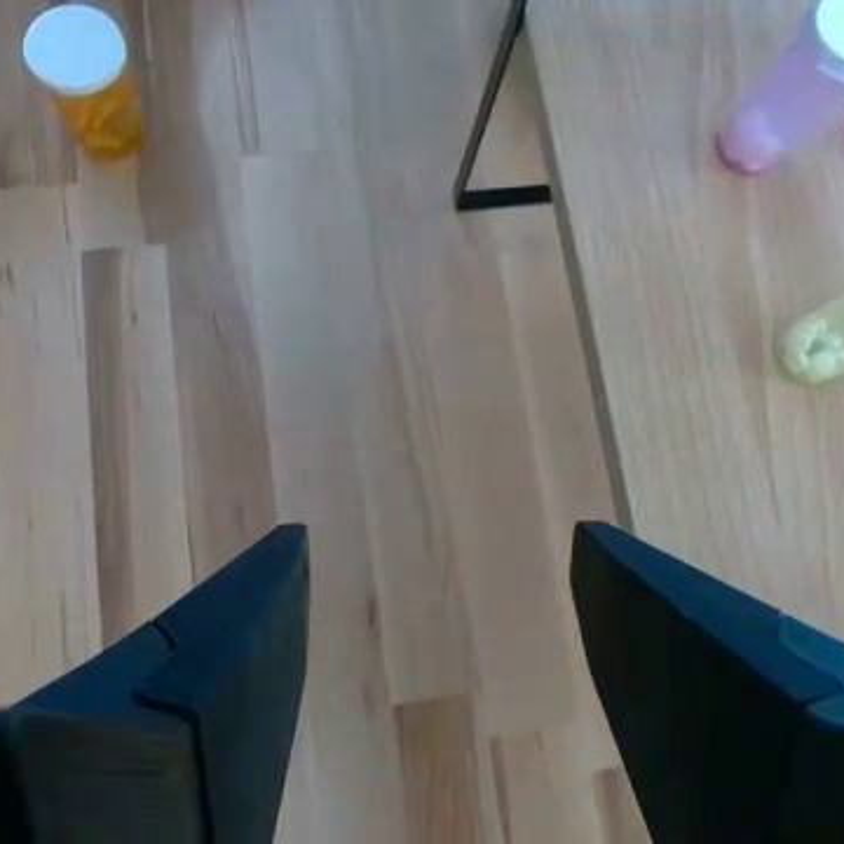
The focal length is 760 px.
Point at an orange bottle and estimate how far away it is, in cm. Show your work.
Location: (76, 57)
Endpoints: (57, 103), (127, 56)
Size in pixels = √((127 - 57)² + (103 - 56)²) = 84 px
Actual size ≈ 4.0 cm
Distance = focal length × actual size / size in pixels = 760 × 4.0 / 84 = 36.2 cm
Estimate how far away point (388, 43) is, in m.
0.443
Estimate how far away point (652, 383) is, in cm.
25.1
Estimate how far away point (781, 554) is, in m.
0.242
